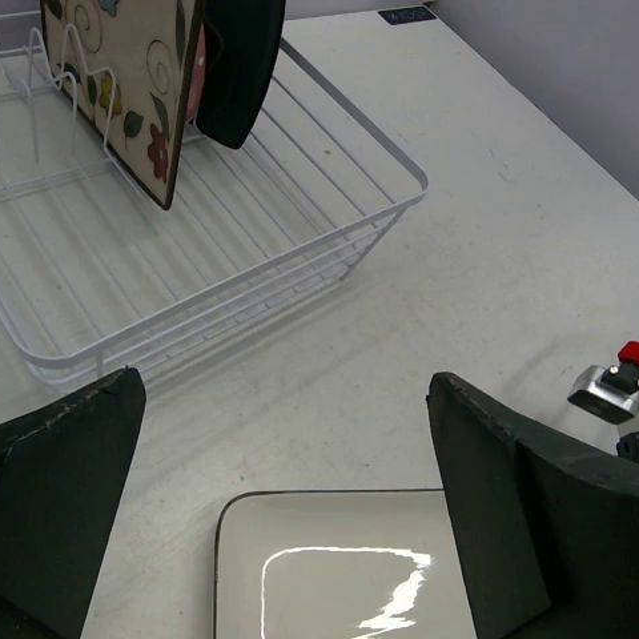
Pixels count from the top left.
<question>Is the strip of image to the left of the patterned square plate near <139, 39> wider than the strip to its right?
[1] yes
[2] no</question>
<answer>2</answer>
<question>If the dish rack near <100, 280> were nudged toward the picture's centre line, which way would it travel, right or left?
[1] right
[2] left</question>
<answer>1</answer>
